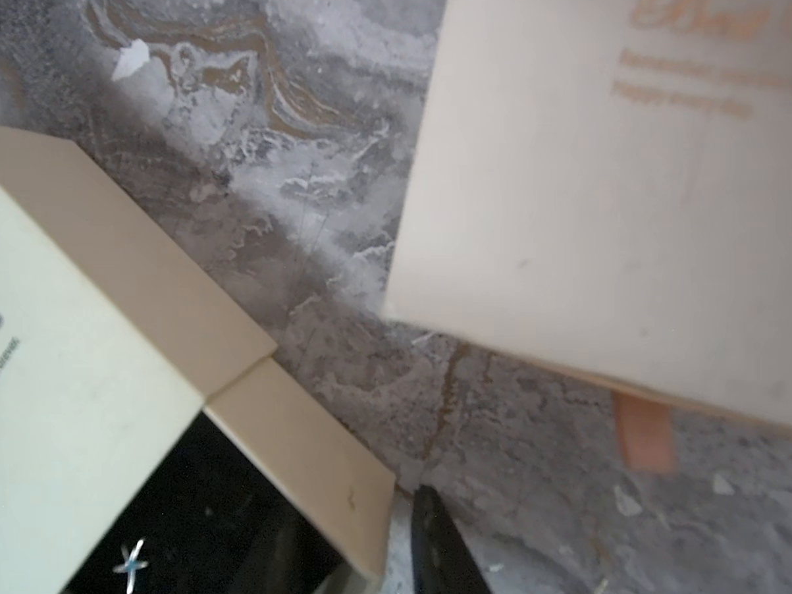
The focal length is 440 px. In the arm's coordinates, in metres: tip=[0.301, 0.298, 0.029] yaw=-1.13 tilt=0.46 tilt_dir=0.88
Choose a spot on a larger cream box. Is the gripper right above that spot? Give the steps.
Larger cream box: pixel (713, 146)
Where the gripper would land: (366, 516)
Error right in the picture: about 0.053 m
Error up in the picture: about 0.068 m
Picture right, in the arm's axes = (cos(yaw), sin(yaw)) = (cos(-1.13), sin(-1.13)) = (0.427, -0.904)
Picture up, in the arm's axes = (-sin(yaw), cos(yaw)) = (0.904, 0.427)
Move = error right * picture right + error up * picture up = 0.053 * (0.427, -0.904) + 0.068 * (0.904, 0.427) = (0.084, -0.019) m
Goal = tip + move = (0.301, 0.298) + (0.084, -0.019) = (0.385, 0.279) m
Distance to move = sqrt(0.084^2 + (-0.019)^2) = 0.086 m
Lined up (within 0.02 m)? 0.086 >= 0.02, so no
